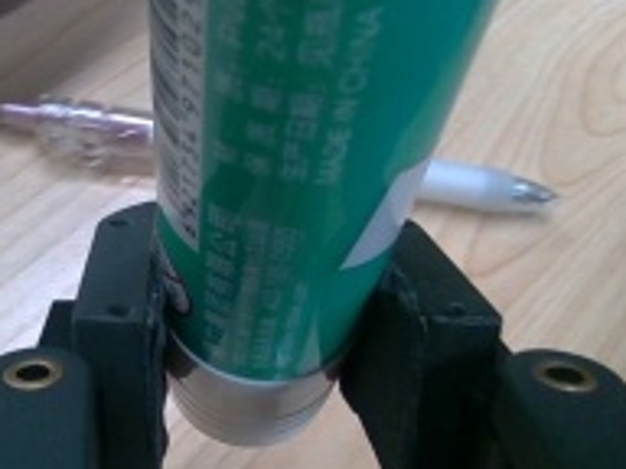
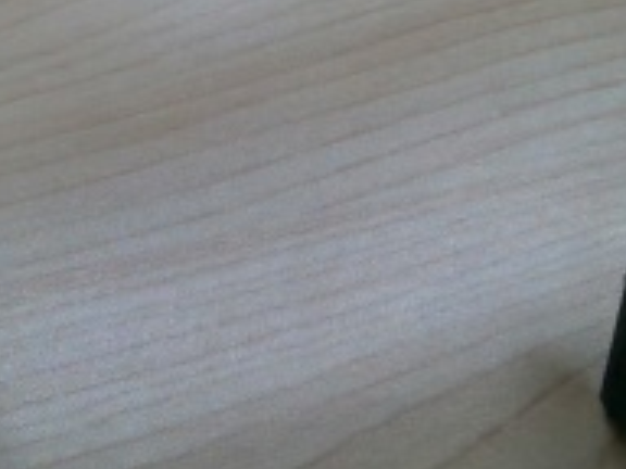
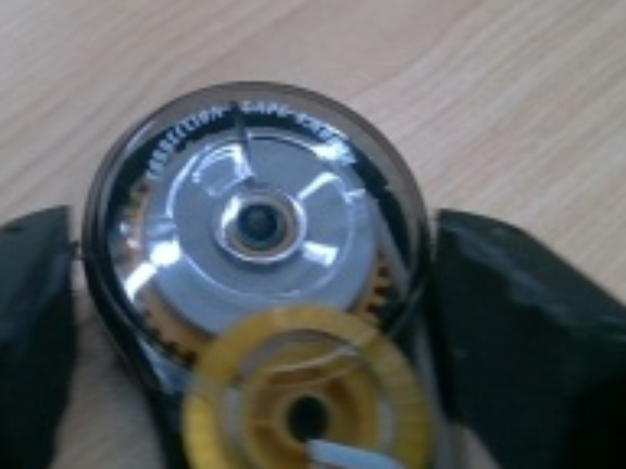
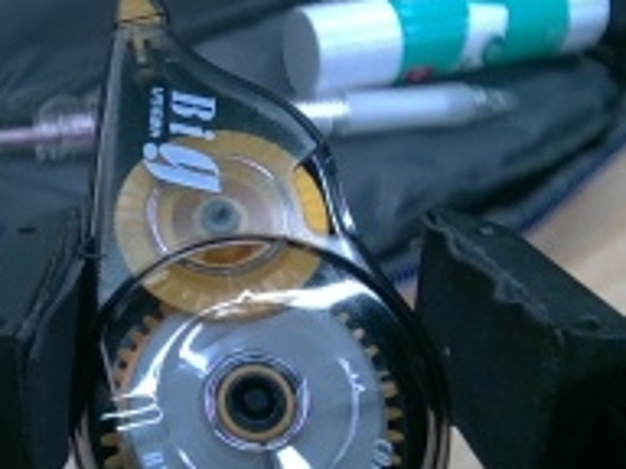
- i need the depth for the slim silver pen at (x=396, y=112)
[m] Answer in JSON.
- {"estimate_m": 0.206}
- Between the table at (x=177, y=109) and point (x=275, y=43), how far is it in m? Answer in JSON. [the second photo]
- {"estimate_m": 0.021}
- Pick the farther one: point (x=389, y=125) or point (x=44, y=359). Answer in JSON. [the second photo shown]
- {"estimate": "point (x=389, y=125)"}
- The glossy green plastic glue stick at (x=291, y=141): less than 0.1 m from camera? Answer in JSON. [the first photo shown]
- {"estimate": true}
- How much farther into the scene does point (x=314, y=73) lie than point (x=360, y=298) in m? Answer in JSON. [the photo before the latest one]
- {"estimate_m": 0.044}
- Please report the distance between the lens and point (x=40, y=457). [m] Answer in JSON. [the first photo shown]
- {"estimate_m": 0.057}
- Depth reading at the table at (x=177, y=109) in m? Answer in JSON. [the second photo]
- {"estimate_m": 0.113}
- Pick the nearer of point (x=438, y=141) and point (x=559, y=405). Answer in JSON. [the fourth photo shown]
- {"estimate": "point (x=559, y=405)"}
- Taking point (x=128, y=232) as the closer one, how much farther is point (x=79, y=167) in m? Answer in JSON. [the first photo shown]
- {"estimate_m": 0.080}
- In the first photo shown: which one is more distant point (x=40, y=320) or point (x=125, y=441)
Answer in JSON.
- {"estimate": "point (x=40, y=320)"}
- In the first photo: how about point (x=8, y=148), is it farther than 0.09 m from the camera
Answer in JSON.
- {"estimate": true}
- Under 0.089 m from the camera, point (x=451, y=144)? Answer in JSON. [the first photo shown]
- {"estimate": false}
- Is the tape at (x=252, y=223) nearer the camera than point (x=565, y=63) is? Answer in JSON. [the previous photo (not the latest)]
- {"estimate": true}
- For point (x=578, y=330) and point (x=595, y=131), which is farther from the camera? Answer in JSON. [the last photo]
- {"estimate": "point (x=595, y=131)"}
